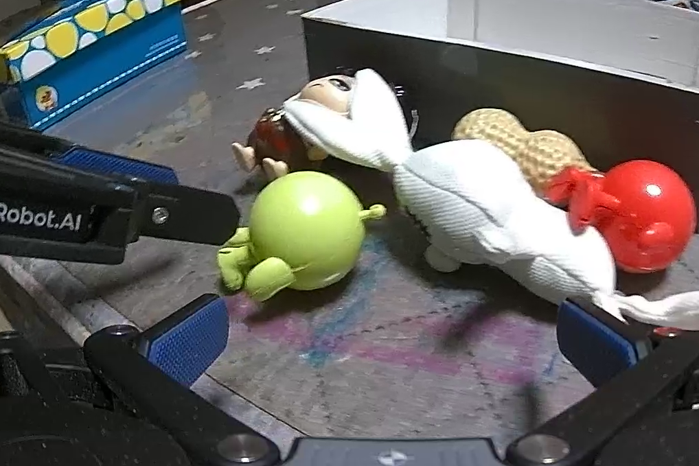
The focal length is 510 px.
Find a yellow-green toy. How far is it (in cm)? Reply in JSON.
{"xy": [302, 238], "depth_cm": 19.9}
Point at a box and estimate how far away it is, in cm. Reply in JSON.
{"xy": [115, 30], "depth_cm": 45.0}
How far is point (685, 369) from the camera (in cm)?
7.2
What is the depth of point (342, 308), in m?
0.213
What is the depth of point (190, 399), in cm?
6.6
